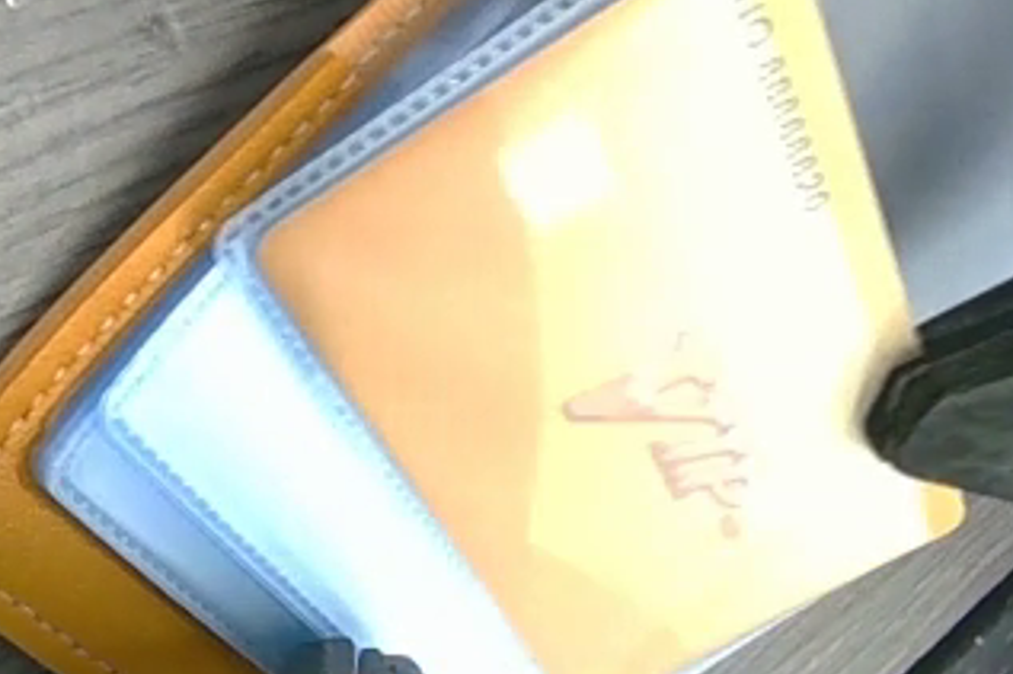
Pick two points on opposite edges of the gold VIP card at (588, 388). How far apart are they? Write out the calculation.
Physical size ≈ 5.5 cm
Opposite edges: (422, 495), (877, 204)
Size in the image = √((877 − 422)² + (495 − 204)²) = 540 px
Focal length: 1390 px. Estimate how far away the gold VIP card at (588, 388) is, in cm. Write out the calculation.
Distance = focal length × physical size ÷ size in the image = 1390 × 5.5 ÷ 540 = 14.2 cm
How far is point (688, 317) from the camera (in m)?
0.139
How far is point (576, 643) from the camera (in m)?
0.161
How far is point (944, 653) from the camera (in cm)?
29.6
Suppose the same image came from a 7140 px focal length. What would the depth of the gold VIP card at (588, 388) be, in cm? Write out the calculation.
Distance = focal length × physical size ÷ size in the image = 7140 × 5.5 ÷ 540 = 72.7 cm
